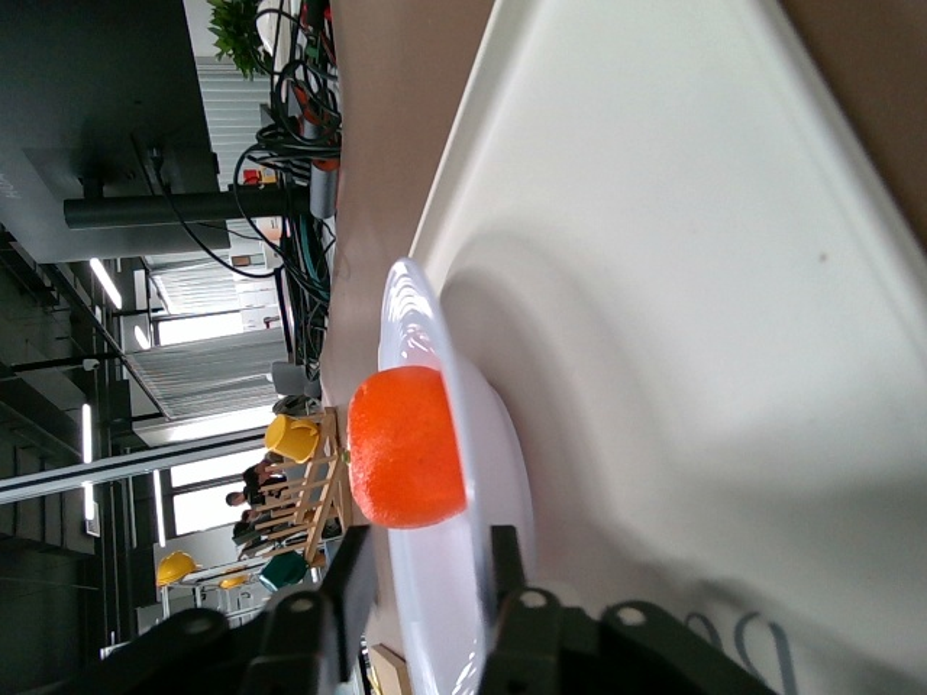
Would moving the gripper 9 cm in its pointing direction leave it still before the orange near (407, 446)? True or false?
False.
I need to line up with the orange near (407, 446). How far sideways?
Left by 1.2 cm.
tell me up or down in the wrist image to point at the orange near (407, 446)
Up.
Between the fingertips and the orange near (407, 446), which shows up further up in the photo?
The orange near (407, 446).
